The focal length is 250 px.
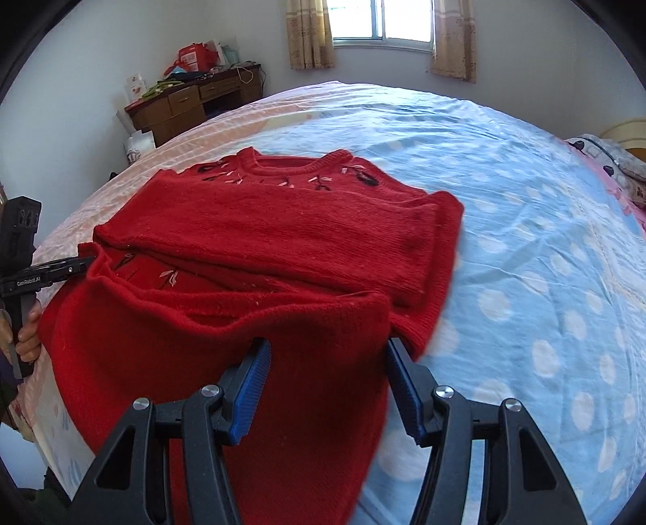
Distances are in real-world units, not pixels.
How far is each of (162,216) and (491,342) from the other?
31.3 cm

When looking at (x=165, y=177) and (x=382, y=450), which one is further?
(x=165, y=177)

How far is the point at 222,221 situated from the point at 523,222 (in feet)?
1.027

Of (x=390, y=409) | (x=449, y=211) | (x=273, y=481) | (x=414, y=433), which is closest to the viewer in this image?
(x=414, y=433)

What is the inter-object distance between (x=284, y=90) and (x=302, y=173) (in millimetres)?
2308

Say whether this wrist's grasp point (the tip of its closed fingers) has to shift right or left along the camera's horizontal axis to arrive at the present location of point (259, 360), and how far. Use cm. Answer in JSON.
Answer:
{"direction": "left", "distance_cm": 2.8}

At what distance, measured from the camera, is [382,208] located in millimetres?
195

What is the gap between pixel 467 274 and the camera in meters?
0.170

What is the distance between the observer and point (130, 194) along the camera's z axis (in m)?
0.303

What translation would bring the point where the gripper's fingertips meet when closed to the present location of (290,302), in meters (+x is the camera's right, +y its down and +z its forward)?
(-0.020, -0.024, 0.003)

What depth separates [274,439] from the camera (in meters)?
0.096

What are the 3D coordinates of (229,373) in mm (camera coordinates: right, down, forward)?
(-36, 35, 84)

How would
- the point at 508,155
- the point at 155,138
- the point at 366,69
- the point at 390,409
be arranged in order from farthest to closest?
the point at 366,69 > the point at 155,138 > the point at 508,155 > the point at 390,409

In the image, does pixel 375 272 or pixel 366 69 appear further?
pixel 366 69

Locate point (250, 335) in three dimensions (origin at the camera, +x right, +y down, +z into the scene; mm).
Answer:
(-34, 25, 106)

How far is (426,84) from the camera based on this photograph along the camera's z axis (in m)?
1.388

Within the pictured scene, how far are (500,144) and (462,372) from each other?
0.520 metres

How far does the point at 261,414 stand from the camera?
3.96 inches

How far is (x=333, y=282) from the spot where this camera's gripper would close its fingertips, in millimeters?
38

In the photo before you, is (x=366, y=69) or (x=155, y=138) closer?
(x=155, y=138)

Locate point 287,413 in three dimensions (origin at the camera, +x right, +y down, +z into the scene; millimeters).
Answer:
(-18, 61, 102)

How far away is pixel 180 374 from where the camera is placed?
0.374ft

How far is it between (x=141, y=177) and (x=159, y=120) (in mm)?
1537

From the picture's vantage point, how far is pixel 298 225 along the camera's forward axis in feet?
0.600

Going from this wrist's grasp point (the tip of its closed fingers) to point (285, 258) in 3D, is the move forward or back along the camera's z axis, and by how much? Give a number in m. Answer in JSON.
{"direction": "forward", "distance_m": 0.028}

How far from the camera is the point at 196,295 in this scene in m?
0.145

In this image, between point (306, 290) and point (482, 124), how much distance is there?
2.386 feet
